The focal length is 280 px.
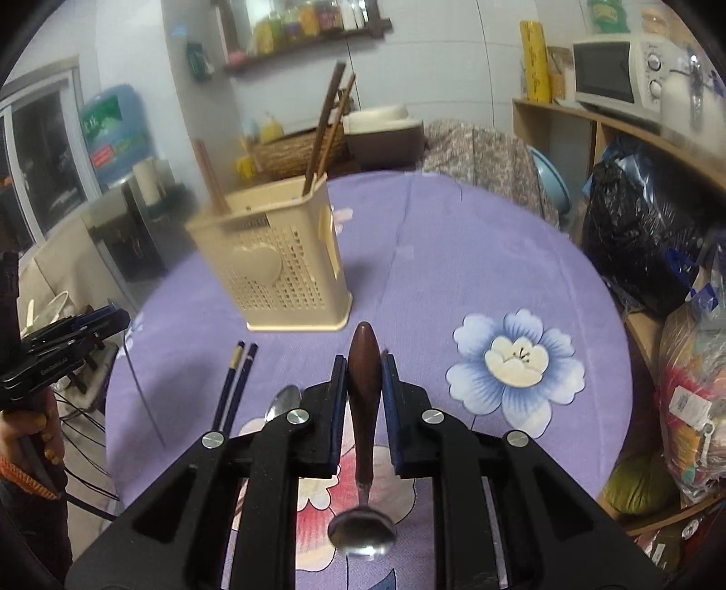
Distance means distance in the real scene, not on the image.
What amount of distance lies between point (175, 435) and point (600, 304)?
0.51 metres

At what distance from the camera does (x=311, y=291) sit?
274 mm

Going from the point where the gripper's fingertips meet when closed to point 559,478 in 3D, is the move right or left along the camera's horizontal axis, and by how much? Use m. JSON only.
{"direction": "right", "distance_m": 0.047}

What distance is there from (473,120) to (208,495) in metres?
1.36

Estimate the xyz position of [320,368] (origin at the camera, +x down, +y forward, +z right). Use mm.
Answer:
(76, 272, -44)

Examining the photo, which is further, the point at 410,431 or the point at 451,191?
the point at 451,191

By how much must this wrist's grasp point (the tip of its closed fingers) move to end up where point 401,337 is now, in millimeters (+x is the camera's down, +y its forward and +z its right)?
(10, 156, 38)

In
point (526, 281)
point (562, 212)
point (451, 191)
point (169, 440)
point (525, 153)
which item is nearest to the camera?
point (169, 440)

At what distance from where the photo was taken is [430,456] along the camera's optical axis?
65mm

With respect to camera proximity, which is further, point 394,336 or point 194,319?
point 194,319

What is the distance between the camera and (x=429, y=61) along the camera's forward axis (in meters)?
0.85

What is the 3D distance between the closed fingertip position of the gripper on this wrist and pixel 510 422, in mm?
152

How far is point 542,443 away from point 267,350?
0.29 meters

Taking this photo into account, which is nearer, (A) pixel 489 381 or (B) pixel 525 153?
(A) pixel 489 381

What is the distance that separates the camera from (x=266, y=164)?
861mm

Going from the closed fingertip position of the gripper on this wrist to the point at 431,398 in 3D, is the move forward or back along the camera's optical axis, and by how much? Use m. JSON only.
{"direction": "forward", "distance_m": 0.096}

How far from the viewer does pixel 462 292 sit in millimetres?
314

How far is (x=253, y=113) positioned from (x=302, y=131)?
1.067 feet

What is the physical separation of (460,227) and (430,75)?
0.96 meters

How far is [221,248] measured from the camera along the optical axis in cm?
24.7

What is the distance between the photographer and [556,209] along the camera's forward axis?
0.86m

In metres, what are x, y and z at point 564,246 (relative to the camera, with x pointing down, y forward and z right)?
(-0.070, 0.339, 0.303)

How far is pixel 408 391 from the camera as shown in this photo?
92 millimetres

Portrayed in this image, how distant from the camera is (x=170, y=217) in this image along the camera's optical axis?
0.85 meters

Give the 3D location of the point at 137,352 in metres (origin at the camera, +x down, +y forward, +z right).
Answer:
(0.097, 0.332, -0.365)

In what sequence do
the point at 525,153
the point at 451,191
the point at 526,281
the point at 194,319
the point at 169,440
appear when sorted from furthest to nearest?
the point at 525,153
the point at 451,191
the point at 194,319
the point at 526,281
the point at 169,440

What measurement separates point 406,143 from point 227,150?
831 mm
